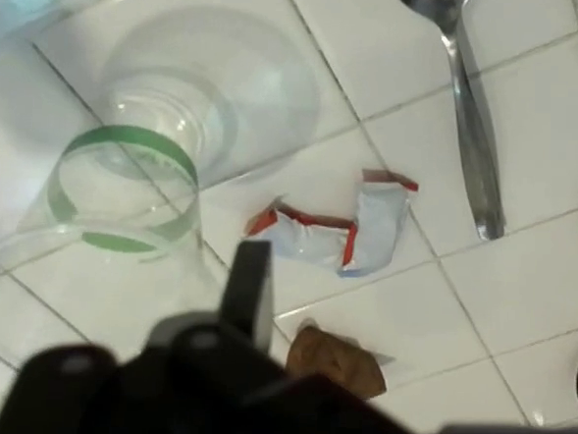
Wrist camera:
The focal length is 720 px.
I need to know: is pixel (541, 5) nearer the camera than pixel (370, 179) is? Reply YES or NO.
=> YES
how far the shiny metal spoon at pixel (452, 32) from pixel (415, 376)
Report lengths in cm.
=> about 27.3 centimeters
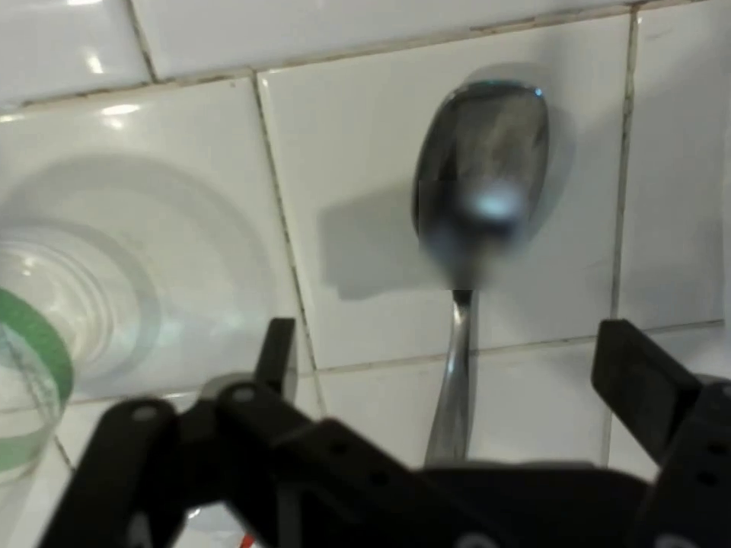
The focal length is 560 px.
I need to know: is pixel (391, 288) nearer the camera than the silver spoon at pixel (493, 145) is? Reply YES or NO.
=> NO
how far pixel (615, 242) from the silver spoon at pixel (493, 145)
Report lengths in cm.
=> about 6.8 centimeters
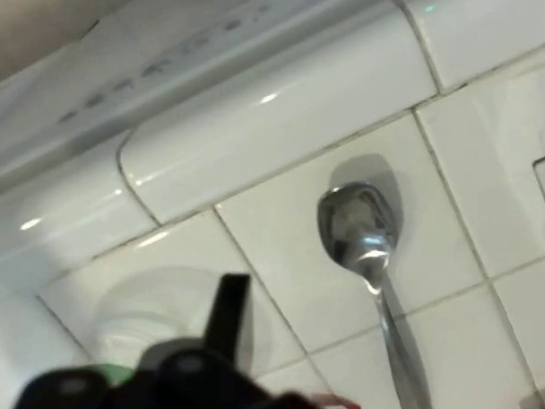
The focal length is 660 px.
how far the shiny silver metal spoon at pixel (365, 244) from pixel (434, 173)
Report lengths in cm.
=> about 5.0 centimeters
